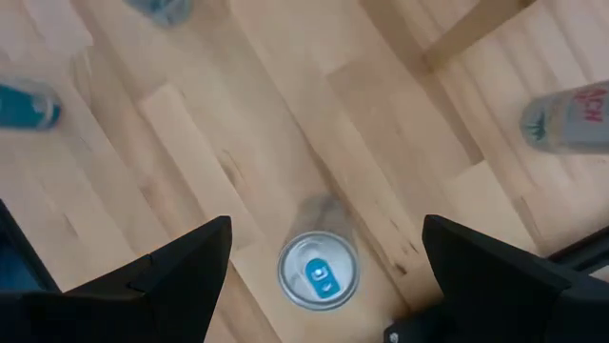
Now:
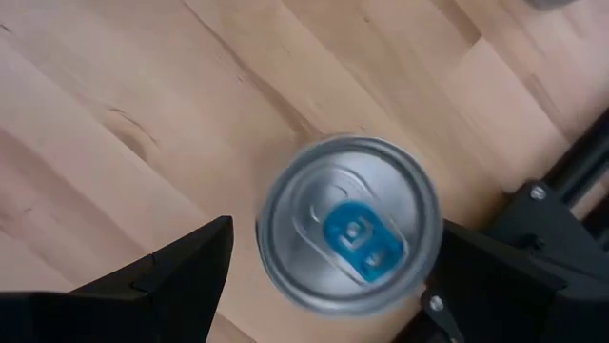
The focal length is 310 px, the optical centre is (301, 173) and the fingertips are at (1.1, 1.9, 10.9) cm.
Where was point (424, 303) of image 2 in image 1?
[386, 337]
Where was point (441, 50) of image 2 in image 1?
[449, 163]
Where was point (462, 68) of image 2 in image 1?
[463, 179]
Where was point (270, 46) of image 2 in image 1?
[329, 137]
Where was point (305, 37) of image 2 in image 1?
[354, 136]
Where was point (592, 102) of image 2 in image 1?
[575, 231]
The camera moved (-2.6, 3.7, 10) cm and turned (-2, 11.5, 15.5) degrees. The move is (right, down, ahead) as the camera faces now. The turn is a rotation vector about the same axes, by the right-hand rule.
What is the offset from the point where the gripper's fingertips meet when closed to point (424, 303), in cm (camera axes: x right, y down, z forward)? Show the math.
In image 1: (386, 337)
Lens distortion: small
Without the rotation = (386, 337) rotated by (2, -11.5, -15.5) degrees = (358, 298)
Parallax in x = 358 - 424 = -66 px
Pixels from centre = 358 - 301 = 57 px
Depth = (focal length * move right - pixels from centre * move ahead) / parallax = (310 * (-2.6) - 57 * 10) / (-66) = (-806 - 570) / (-66) = -1376 / (-66) = 20.8 cm
Right of the camera ~ 8.4 cm
Down from the camera ~ 8.9 cm
From the fingertips = (right, down, depth) - fingertips = (8.4, 8.9, 20.8) - (1.1, 1.9, 10.9) = (7.3, 7.0, 9.9) cm
If I closed now, would that point be between the fingertips? no
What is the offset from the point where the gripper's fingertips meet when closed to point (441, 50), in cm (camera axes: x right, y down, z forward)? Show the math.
In image 1: (449, 163)
Lens distortion: small
Without the rotation = (449, 163) rotated by (2, -11.5, -15.5) degrees = (371, 125)
Parallax in y = 125 - 50 = 75 px
Pixels from centre = 125 - 173 = -48 px
Depth = (focal length * move down - pixels from centre * move ahead) / parallax = (310 * 3.7 - (-48) * 10) / 75 = (1147 - (-480)) / 75 = 1627 / 75 = 21.7 cm
Right of the camera = (x - centre x) * depth / focal length = (441 - 301) * 21.7 / 310 = 9.8 cm
Down from the camera = (y - centre y) * depth / focal length = (50 - 173) * 21.7 / 310 = -8.6 cm
From the fingertips = (right, down, depth) - fingertips = (9.8, -8.6, 21.7) - (1.1, 1.9, 10.9) = (8.7, -10.5, 10.8) cm
If I closed now, would that point be between the fingertips? no
